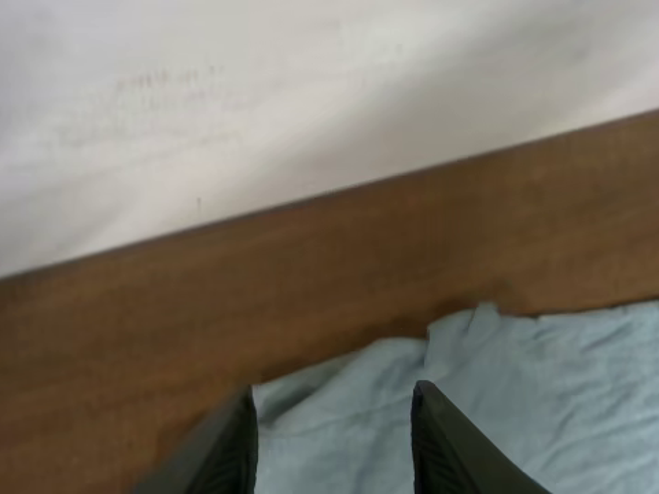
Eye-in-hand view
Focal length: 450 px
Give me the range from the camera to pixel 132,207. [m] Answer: 0.288 meters
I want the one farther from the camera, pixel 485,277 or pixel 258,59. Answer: pixel 485,277
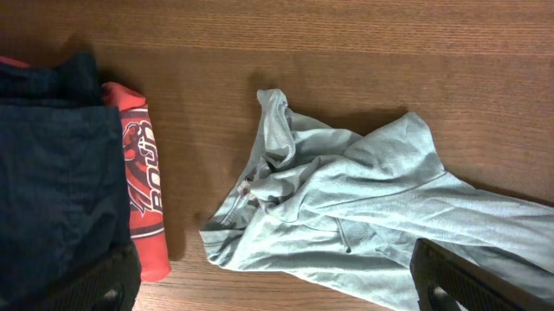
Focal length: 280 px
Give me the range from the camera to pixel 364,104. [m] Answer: 0.281 meters
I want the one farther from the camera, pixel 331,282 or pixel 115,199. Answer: pixel 331,282
